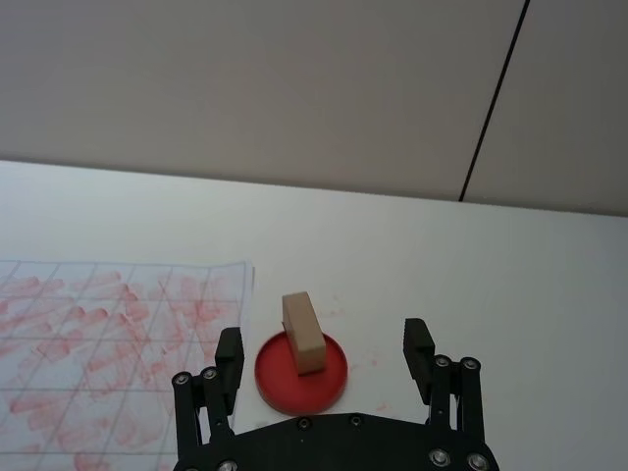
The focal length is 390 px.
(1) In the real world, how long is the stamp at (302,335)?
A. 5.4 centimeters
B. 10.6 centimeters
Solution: A
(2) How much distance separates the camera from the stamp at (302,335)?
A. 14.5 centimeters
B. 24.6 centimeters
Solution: B
